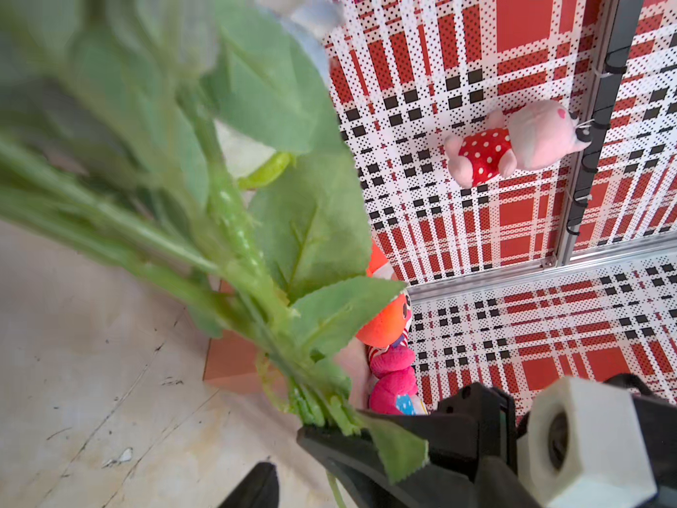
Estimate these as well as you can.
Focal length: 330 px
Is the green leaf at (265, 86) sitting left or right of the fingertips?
Left
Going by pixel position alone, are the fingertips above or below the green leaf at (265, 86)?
Below
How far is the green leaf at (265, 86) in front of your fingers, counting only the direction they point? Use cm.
1.0 centimeters
